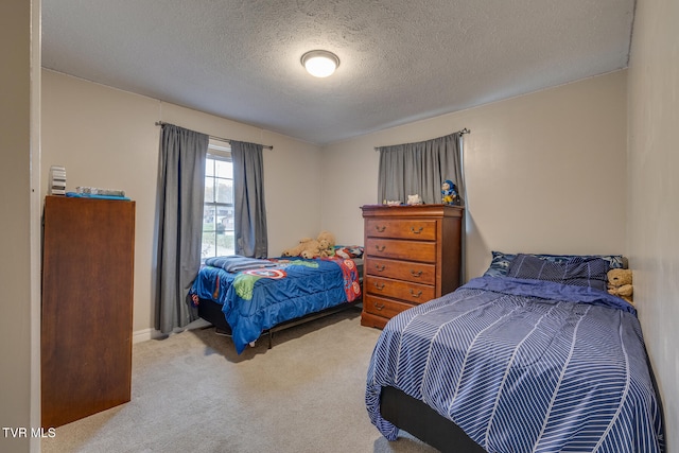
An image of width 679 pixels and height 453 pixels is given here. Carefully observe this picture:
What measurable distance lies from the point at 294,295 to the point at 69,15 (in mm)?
2553

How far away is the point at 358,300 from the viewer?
3.78 metres

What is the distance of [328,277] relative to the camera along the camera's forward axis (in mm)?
3215

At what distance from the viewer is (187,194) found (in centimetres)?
316

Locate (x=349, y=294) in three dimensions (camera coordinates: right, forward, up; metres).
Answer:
(0.12, 3.45, -0.80)

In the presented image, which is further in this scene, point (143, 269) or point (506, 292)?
point (143, 269)

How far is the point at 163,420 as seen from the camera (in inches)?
68.4

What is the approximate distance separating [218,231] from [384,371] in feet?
9.29

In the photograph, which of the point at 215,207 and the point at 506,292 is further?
the point at 215,207

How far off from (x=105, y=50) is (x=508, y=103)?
3.51m

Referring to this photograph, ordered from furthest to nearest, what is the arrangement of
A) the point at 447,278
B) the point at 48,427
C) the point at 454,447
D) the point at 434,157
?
the point at 434,157 > the point at 447,278 > the point at 48,427 > the point at 454,447

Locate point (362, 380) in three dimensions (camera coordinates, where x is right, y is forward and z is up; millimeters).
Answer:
(172, 2197, -1160)

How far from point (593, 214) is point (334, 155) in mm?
3236

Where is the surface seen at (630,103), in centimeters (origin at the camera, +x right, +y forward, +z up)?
(209, 209, 88)

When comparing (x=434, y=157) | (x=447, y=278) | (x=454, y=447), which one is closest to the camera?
(x=454, y=447)

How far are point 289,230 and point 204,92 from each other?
6.83 ft

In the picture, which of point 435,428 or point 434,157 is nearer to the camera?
point 435,428

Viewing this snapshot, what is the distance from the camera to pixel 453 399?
124 centimetres

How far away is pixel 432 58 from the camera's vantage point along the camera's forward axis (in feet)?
7.29

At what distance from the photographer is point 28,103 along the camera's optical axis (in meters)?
0.43

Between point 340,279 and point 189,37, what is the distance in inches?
101

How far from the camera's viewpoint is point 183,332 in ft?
10.3

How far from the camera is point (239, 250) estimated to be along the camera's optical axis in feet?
12.0
